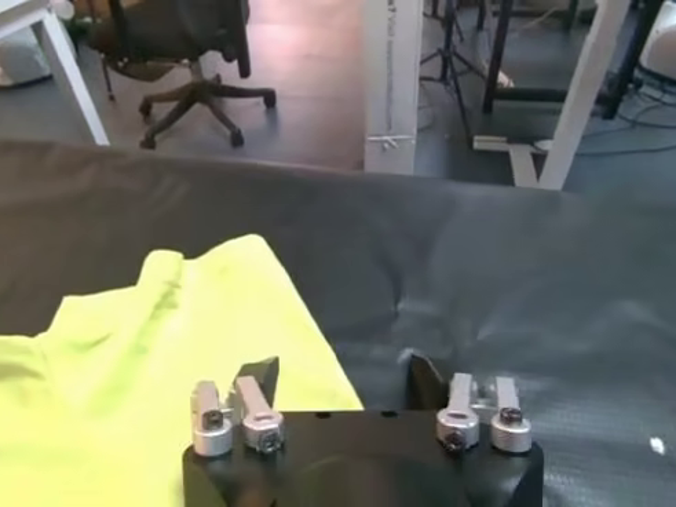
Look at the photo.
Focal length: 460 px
How far from the camera would you say the spot at (57, 310) is? In meters, please. Answer in JSON.

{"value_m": 0.26}

Give me the depth of the spot at (672, 88). In meters, please. Answer in JSON.

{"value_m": 2.03}

Distance between the spot at (46, 119) and the spot at (672, 88) please
In meters, please. Answer in JSON.

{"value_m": 2.85}

How far does the spot at (120, 266) lie from the point of view of this shot? In meters, please. Answer in JSON.

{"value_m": 0.29}

Can you measure the spot at (340, 72) to the spot at (120, 266)? In meters, please. Answer in JSON.

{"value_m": 2.27}

Find the distance between the spot at (460, 26) and the spot at (622, 150). In meters, please. Answer in JSON.

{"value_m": 1.39}

Estimate the distance between the camera and the spot at (460, 26). In meters, please. Answer in JSON.

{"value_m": 2.68}

